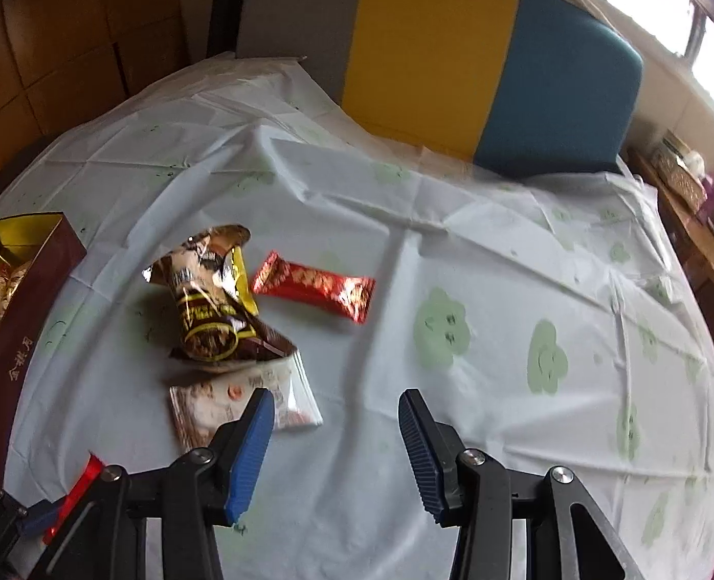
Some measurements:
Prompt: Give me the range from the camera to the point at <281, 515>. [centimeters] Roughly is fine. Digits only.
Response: 14

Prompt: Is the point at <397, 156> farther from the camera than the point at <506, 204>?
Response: yes

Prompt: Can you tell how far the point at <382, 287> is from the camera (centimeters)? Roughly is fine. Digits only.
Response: 23

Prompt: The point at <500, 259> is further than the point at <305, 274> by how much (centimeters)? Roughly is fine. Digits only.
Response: 5

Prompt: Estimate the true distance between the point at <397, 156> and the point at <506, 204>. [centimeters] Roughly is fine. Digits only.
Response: 28

